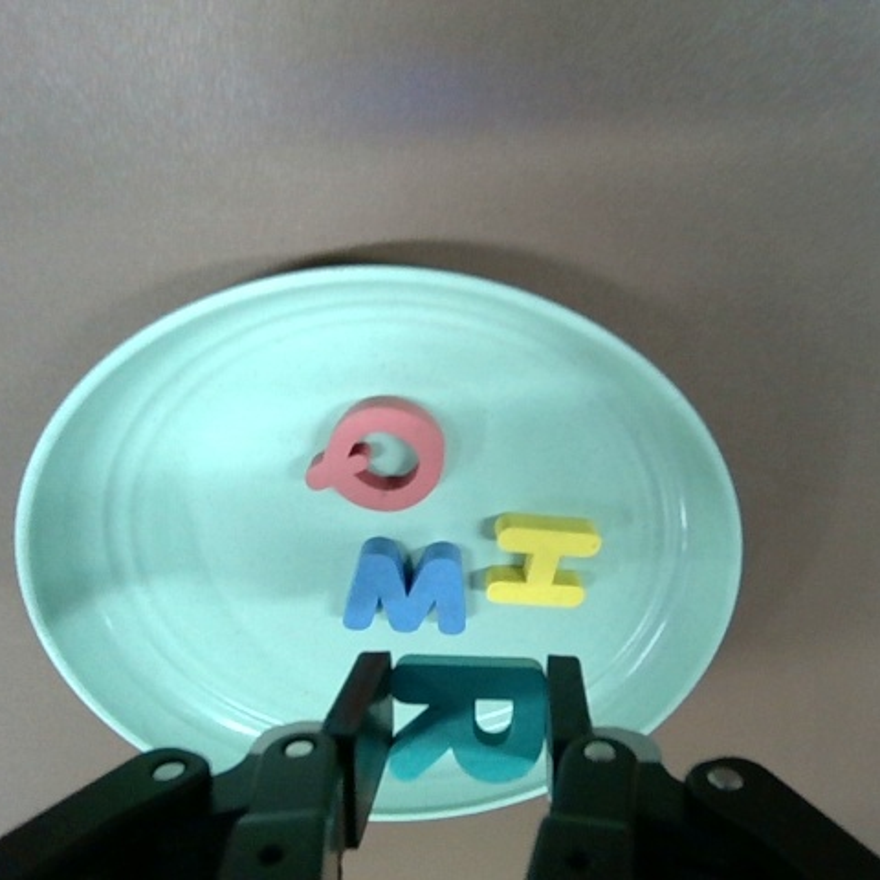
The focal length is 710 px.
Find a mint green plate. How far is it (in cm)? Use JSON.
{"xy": [140, 550], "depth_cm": 20.9}
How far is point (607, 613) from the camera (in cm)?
23.5
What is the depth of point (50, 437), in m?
0.17
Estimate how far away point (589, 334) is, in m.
0.16
